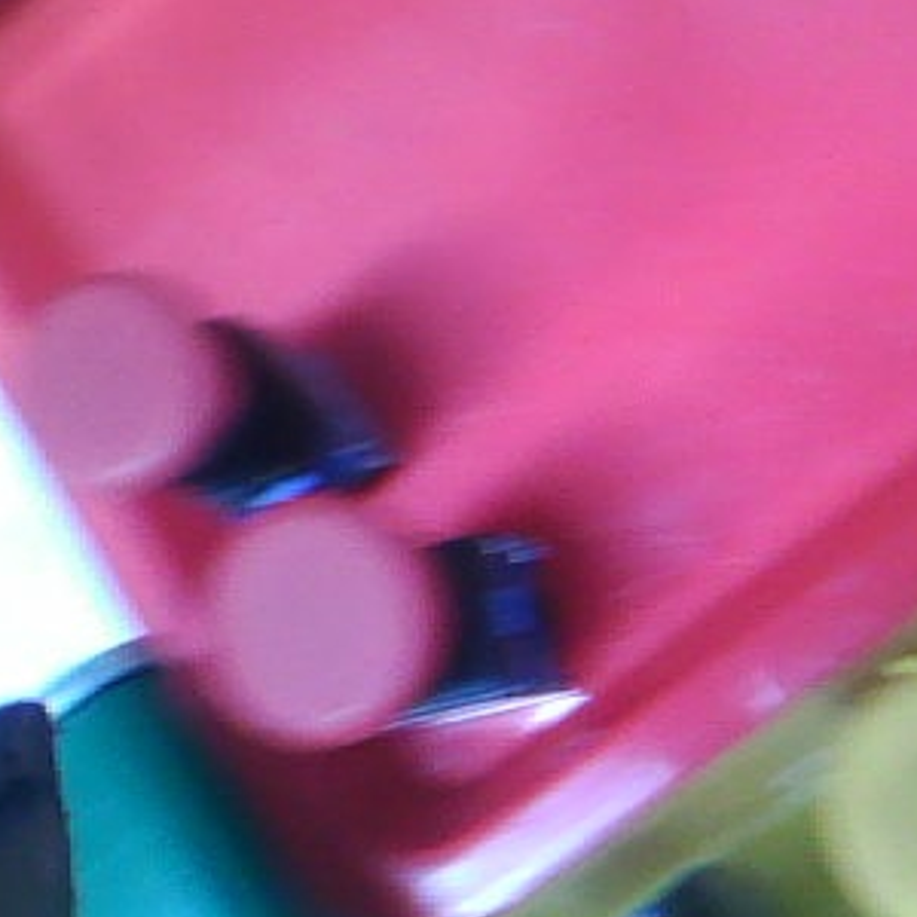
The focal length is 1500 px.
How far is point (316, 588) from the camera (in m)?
0.225
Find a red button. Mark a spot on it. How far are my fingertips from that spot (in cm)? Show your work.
Where the fingertips would meet: at (539, 805), depth ≈ 11.7 cm
Red button: at (331, 612), depth ≈ 22.3 cm
Forward = object depth − fingertip depth = 22.3 − 11.7 = 10.6 cm
Right of the fingertips ≈ -2.8 cm
Down from the fingertips ≈ 0.1 cm
Straight-line distance = √(forward² + right² + down²) = √(10.6² + (-2.8)² + 0.1²) = 11.0 cm
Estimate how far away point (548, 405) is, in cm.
30.0
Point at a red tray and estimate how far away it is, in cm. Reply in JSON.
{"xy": [777, 120], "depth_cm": 29.7}
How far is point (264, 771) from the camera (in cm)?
26.3
